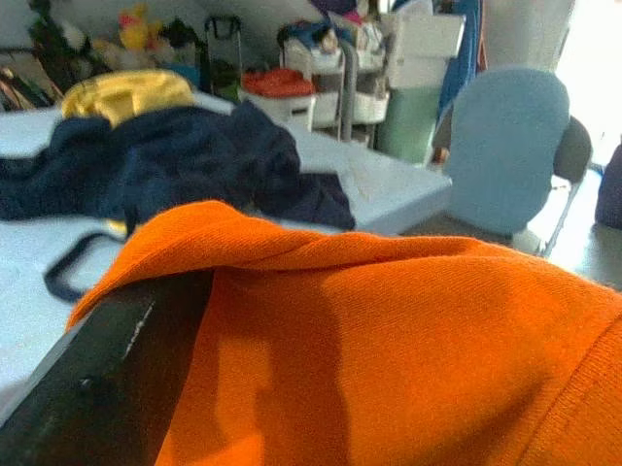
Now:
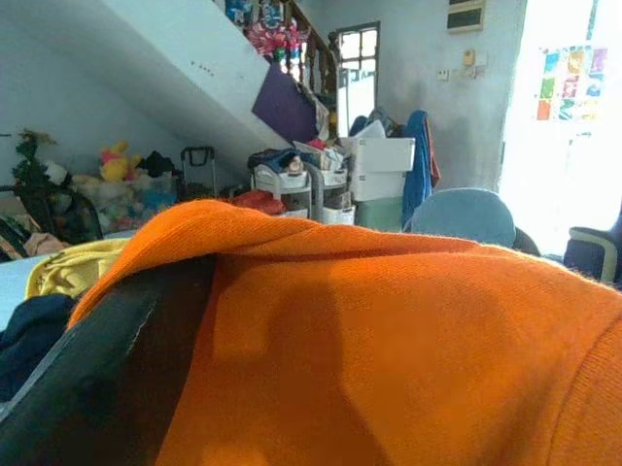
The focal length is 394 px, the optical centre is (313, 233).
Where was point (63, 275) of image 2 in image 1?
[95, 112]
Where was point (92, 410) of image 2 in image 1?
on the gripper
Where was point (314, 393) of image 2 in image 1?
moved
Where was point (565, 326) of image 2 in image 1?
on the gripper
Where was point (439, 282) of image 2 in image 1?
moved
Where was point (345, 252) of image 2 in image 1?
moved
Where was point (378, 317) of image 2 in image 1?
moved
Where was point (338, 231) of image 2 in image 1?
moved
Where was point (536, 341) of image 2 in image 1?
on the gripper
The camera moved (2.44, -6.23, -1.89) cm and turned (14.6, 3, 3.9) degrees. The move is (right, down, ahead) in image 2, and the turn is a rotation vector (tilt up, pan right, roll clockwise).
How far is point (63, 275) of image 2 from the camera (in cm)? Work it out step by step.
Same point in image 1: (95, 112)
Lens distortion: small
Without the rotation = (95, 112) rotated by (-14.6, -3, -3.9) degrees = (72, 229)
Disparity in y = 229 - 275 = -46 px
Pixels from centre = 229 - 233 = -4 px
Depth = (focal length × move down - pixels from centre × move ahead) / disparity = (394 × (-6.23) - (-4) × (-1.89)) / (-46) = (-2454.62 - 7.56) / (-46) = -2462.18 / (-46) = 53.5 cm
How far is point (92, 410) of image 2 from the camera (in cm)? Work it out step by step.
Same point in image 1: it moves with the camera, so can't triangulate
Depth ≈ 5.6 cm
